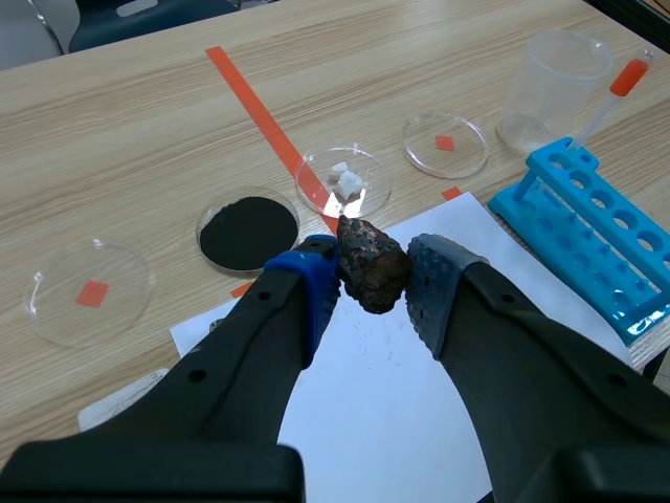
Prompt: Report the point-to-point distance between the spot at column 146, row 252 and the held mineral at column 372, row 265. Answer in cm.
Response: 26.6

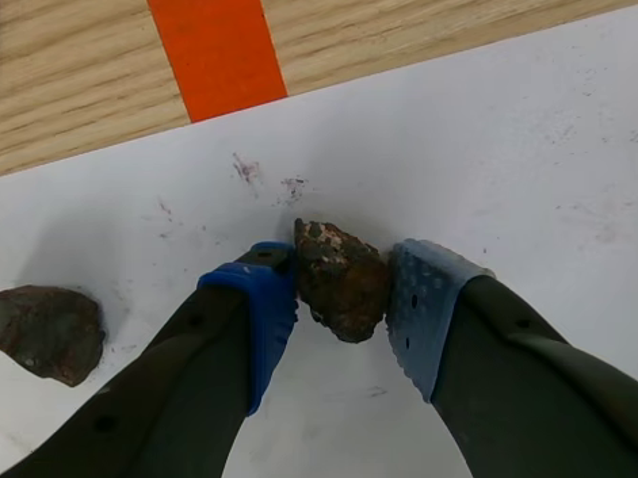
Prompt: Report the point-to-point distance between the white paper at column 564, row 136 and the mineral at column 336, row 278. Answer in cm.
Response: 5.2

